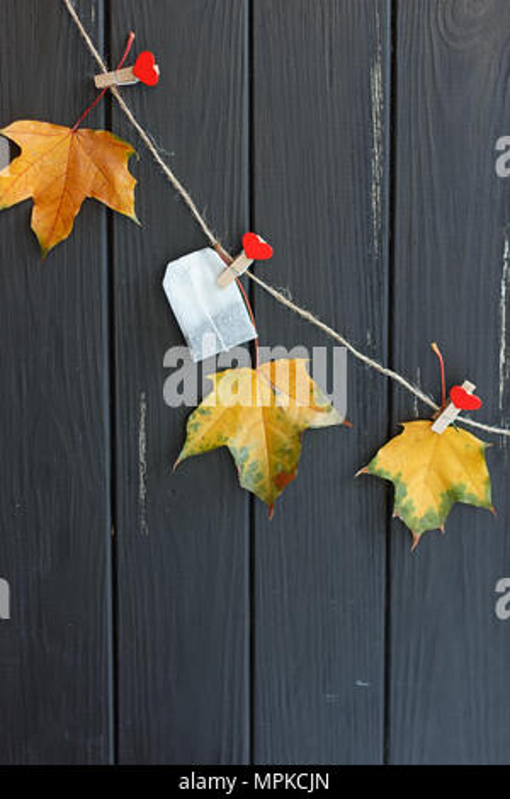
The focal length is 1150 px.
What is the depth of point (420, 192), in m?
0.709
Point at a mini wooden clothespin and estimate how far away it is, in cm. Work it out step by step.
Pixel: (131, 73)
Edge pixels: (96, 84), (158, 67)
Size in pixels = sqrt((158 - 96)**2 + (84 - 67)**2) = 64 px
True size ~ 3.9 cm
Distance = focal length * true size / size in pixels = 1150 * 3.9 / 64 = 70.1 cm
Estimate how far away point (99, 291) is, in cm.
71.7
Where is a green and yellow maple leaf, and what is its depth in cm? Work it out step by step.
Pixel: (260, 422)
Edge pixels: (177, 463), (317, 385)
Size in pixels = sqrt((317 - 177)**2 + (463 - 385)**2) = 160 px
True size ~ 9.8 cm
Distance = focal length * true size / size in pixels = 1150 * 9.8 / 160 = 70.4 cm
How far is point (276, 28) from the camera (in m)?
0.701
